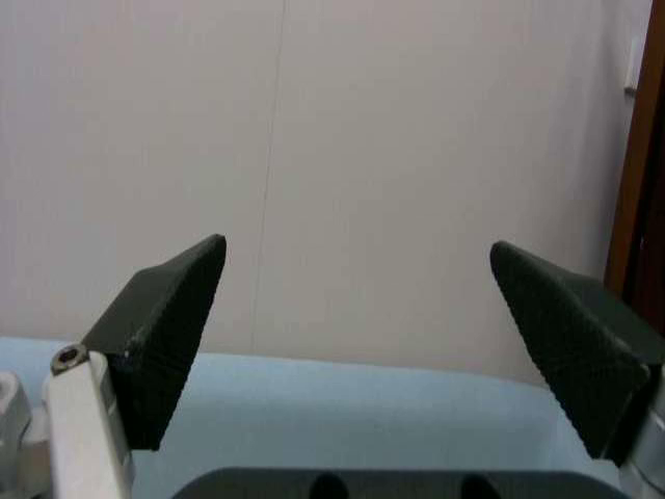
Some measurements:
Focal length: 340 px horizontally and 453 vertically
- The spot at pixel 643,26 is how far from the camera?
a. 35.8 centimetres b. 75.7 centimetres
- b.
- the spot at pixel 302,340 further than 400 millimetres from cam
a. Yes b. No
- a.
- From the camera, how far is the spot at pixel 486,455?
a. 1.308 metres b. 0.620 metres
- b.
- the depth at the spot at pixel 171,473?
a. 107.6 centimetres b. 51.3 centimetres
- b.
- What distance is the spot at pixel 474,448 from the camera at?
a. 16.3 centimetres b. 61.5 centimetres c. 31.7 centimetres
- b.
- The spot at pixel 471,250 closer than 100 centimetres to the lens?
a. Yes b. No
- a.
